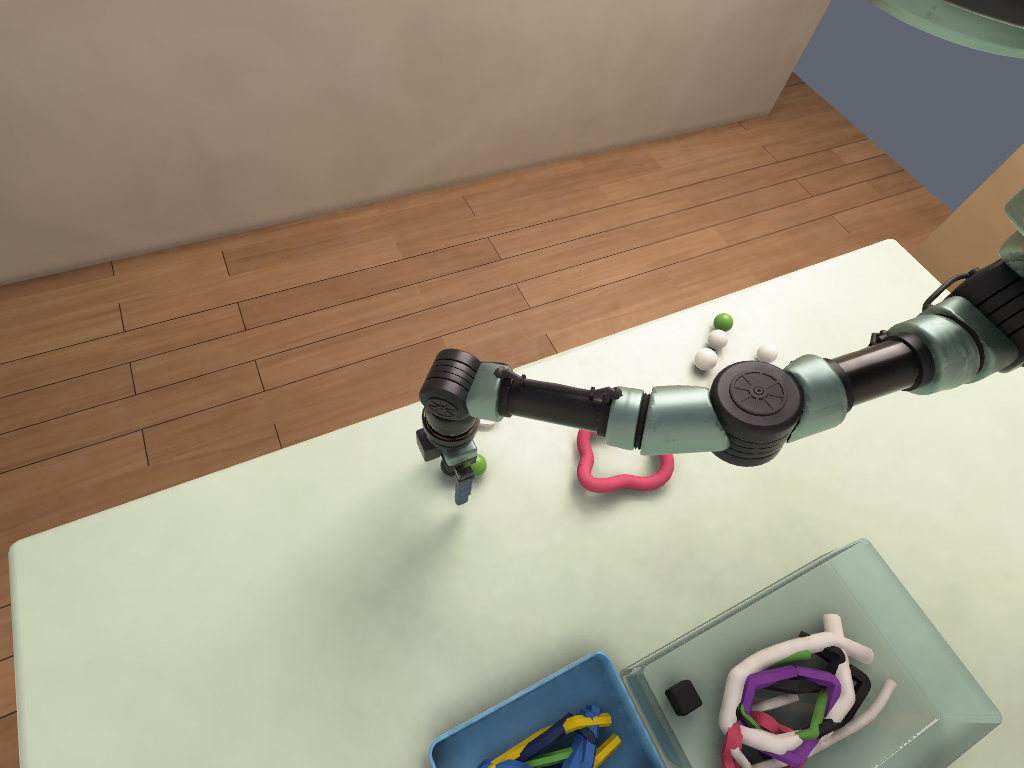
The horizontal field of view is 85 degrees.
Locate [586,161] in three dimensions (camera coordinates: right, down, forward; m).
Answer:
(0.321, -0.959, 2.405)

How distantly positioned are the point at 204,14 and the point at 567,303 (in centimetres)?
130.4

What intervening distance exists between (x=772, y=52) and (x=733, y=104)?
0.791ft

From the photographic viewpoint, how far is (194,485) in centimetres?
79.1

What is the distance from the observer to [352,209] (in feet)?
6.886

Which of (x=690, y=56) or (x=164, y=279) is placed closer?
(x=164, y=279)

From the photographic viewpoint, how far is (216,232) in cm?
193.7

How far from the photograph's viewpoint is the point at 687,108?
2467mm

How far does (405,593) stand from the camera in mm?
750

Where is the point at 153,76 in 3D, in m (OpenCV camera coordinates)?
(-0.947, -0.812, 1.475)

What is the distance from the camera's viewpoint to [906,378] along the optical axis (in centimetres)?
52.9

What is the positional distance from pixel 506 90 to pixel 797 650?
75.32 inches

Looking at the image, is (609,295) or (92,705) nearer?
(92,705)

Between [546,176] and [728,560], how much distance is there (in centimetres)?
188.3

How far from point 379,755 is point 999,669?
85.5 centimetres

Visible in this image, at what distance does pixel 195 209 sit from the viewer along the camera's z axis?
6.015ft

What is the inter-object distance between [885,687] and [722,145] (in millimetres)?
2427

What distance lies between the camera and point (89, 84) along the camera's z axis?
142.7 cm

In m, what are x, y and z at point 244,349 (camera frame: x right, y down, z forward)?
(-0.833, -0.107, 1.738)

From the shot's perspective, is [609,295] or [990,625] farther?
[609,295]

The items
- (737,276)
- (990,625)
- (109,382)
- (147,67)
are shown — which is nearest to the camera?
(990,625)

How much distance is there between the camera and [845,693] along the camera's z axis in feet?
2.326

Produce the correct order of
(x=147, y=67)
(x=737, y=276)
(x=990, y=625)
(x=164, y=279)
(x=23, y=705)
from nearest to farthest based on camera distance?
(x=23, y=705) → (x=990, y=625) → (x=147, y=67) → (x=164, y=279) → (x=737, y=276)
